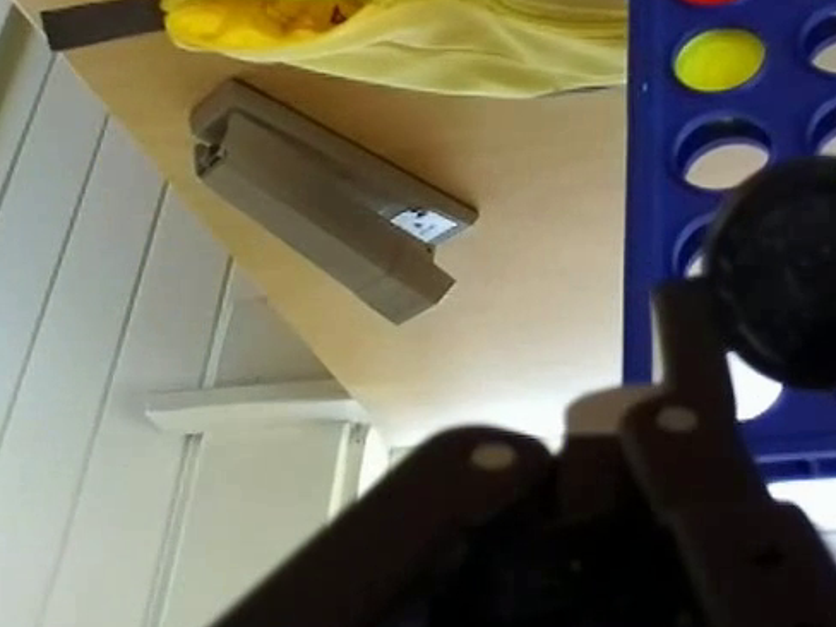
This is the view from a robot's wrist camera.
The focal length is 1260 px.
The small white label has a depth from the camera of 0.61 metres.
The grey-brown stapler measures 0.06 metres across.
The object referred to as the grey-brown stapler is roughly 0.13 metres long.
